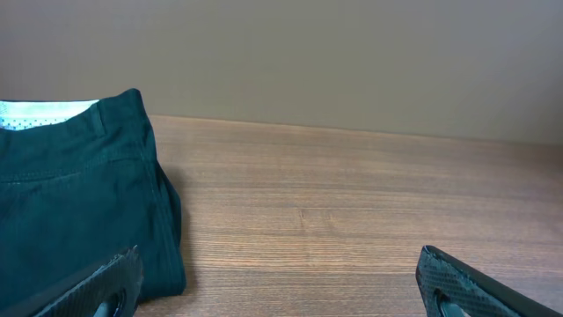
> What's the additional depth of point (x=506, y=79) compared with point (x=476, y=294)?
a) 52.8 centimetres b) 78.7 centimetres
a
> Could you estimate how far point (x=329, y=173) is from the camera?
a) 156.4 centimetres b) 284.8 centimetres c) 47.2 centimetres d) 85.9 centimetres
c
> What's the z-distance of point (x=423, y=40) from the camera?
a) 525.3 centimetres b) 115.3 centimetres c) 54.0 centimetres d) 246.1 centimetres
c
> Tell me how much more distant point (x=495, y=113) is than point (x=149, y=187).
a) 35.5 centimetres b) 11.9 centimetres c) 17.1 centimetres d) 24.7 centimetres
a
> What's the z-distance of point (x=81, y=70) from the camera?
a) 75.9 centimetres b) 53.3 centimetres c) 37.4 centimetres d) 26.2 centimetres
b
